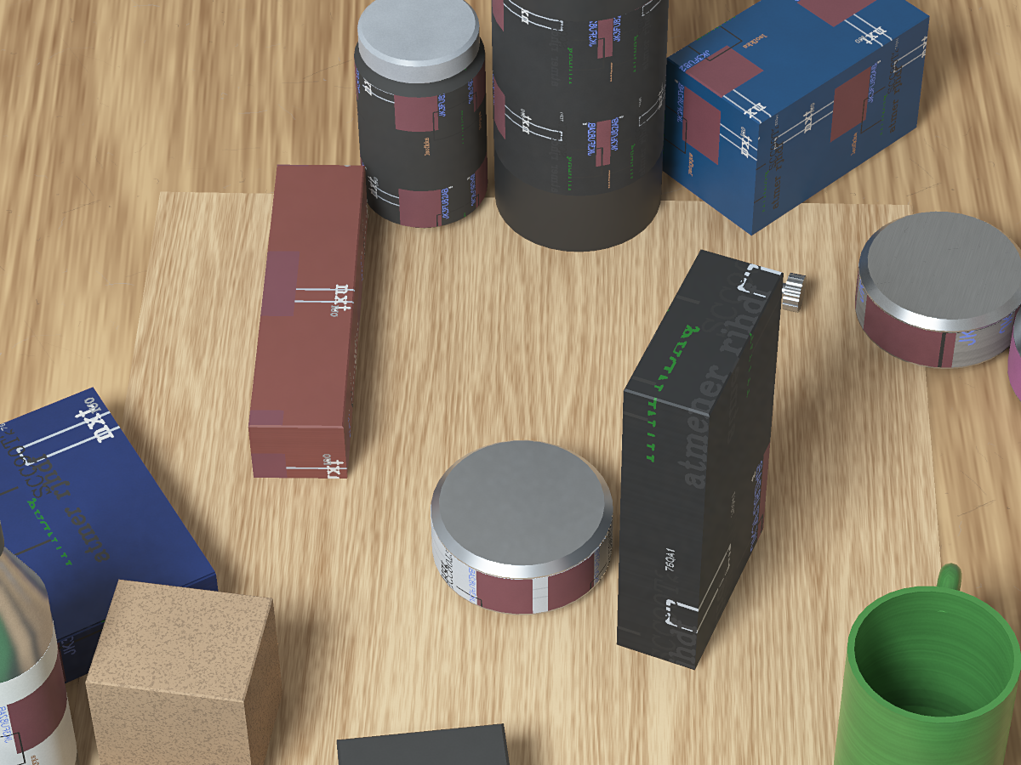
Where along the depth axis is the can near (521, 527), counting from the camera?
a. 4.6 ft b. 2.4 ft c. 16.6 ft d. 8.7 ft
a
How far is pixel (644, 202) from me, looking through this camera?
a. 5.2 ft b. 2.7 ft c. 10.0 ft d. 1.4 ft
a
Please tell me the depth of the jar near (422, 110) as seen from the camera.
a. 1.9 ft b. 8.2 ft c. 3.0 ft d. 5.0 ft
d
